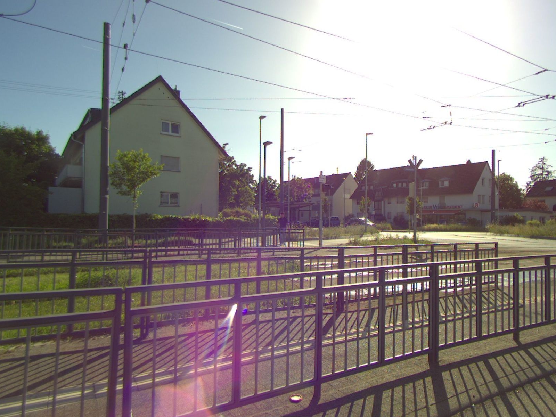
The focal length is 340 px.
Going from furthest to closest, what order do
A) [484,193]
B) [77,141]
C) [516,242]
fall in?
[484,193] → [77,141] → [516,242]

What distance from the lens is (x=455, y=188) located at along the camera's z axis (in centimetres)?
5462

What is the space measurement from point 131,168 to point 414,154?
598 inches

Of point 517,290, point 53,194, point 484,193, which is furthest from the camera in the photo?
point 484,193

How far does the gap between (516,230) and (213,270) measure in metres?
24.8

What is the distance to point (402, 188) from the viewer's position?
63.3 metres

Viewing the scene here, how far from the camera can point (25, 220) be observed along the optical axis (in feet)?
62.2

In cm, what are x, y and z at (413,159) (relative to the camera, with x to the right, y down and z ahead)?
(767, -267, 1899)

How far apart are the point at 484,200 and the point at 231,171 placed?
4181 cm

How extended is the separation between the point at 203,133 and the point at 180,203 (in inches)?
241

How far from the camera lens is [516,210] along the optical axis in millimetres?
52569

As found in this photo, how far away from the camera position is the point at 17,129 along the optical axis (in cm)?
3486

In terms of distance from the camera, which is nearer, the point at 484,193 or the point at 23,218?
the point at 23,218

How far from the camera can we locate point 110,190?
25513 millimetres

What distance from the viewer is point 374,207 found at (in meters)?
68.9

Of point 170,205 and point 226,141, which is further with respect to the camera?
point 226,141

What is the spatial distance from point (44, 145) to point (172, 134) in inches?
676

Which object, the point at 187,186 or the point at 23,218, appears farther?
the point at 187,186

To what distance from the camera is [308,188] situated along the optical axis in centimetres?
7267

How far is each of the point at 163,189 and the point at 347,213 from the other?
48.6m

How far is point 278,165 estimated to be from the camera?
31.0 metres

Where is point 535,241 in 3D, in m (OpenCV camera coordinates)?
(14.85, 1.81, 19.03)

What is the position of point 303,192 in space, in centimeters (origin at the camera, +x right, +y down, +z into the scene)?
(571, -341, 7469)
